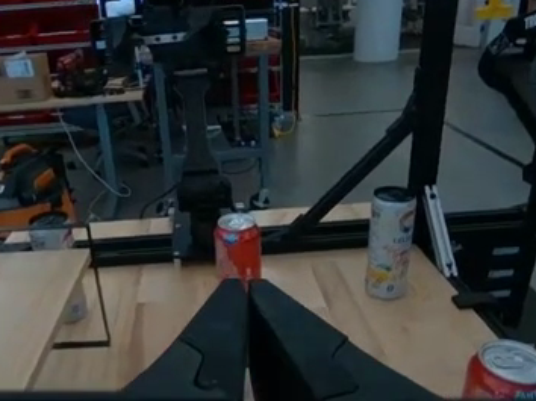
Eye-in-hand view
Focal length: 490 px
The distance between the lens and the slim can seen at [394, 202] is 651 mm.
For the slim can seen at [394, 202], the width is 55 mm.
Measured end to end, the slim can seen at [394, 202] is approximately 163 mm.
